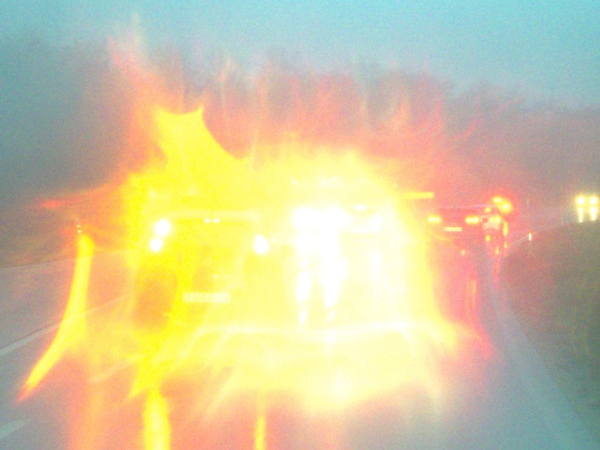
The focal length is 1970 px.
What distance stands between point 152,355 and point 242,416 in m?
1.16

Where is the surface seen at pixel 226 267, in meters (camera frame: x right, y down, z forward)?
(-0.78, 0.45, 20.98)

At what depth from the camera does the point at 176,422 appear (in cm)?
2108

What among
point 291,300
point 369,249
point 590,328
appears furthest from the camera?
point 369,249

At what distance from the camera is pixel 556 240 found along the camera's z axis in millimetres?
55618

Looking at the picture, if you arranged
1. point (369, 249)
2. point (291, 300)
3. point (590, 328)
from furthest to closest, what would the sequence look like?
point (369, 249) → point (590, 328) → point (291, 300)

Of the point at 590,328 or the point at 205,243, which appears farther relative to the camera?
the point at 590,328

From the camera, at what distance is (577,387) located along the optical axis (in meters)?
18.0

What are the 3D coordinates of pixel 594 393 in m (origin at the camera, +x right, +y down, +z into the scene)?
(2.55, 1.45, 16.96)

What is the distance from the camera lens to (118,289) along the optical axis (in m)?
20.9

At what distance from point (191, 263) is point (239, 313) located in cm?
74

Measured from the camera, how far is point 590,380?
1808cm

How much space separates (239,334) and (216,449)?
124cm

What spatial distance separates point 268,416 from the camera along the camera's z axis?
21.0 metres

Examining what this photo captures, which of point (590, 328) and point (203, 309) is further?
point (590, 328)

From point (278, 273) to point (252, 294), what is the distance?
1.15 feet

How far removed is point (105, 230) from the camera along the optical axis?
5764 centimetres

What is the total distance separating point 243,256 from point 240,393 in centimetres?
144

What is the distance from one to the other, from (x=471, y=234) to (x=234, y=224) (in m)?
36.0

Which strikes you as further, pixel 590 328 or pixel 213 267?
pixel 590 328

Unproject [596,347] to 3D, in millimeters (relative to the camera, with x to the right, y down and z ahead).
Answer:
(3362, 1382, 22294)

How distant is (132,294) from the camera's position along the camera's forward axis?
20865mm

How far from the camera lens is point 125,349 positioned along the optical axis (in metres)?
21.0
